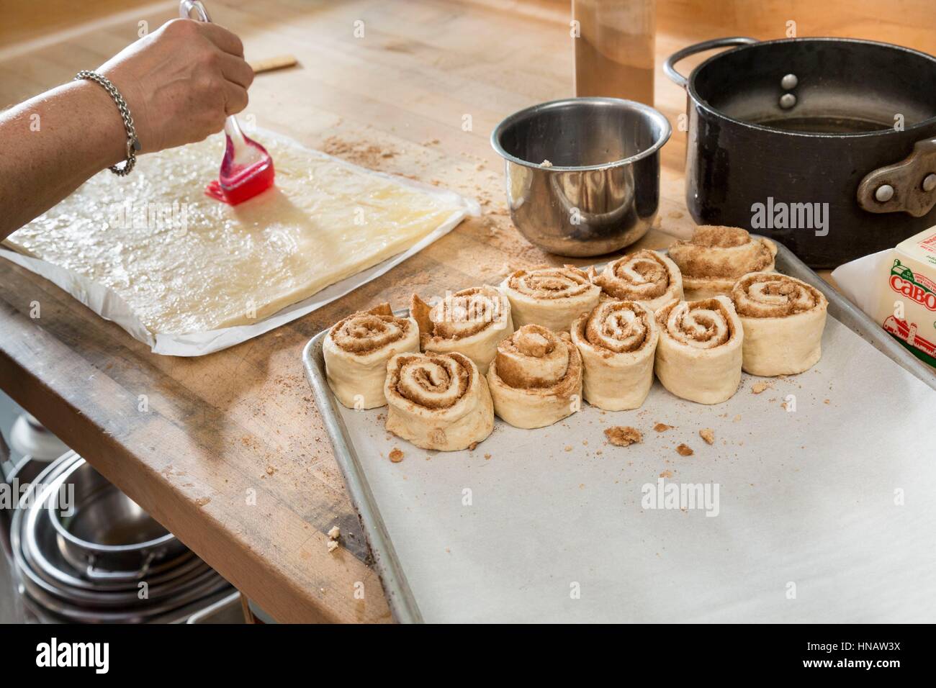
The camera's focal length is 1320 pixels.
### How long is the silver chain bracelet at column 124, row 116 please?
Approximately 6.7 centimeters.

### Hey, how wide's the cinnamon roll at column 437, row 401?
Approximately 6.0 centimeters.

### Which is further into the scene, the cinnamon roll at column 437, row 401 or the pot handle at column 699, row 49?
The pot handle.

